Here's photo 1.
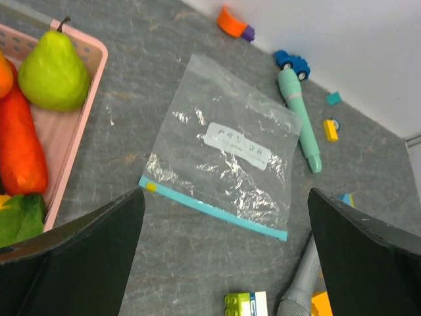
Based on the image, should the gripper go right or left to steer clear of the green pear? Right
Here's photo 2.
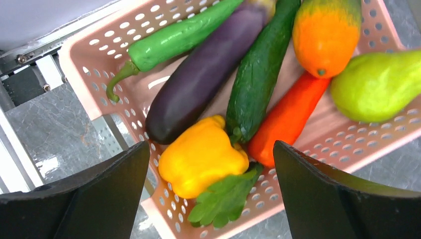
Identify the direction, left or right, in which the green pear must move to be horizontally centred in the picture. Left
